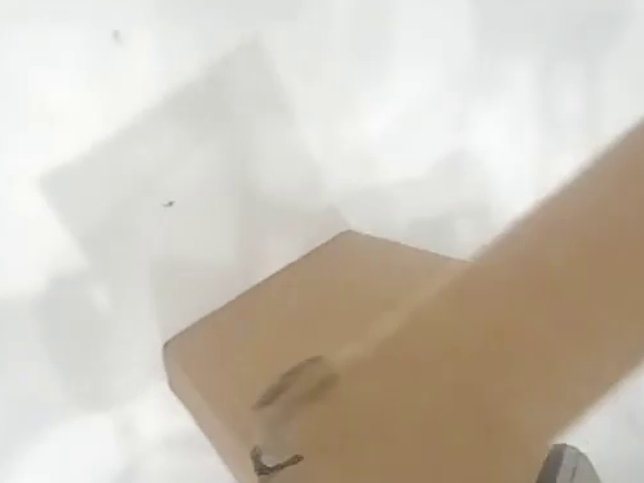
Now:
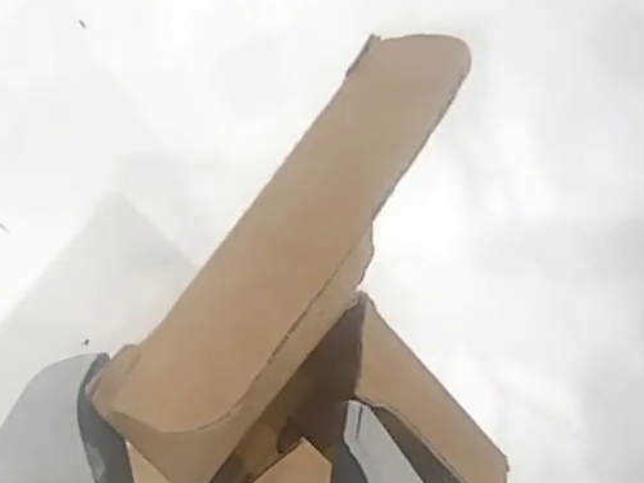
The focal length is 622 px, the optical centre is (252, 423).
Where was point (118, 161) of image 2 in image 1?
out of view
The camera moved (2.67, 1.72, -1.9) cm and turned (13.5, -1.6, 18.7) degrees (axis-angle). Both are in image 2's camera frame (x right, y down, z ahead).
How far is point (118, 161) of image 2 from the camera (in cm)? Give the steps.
In image 1: out of view, so can't triangulate
Depth by eye ≈ 22.5 cm
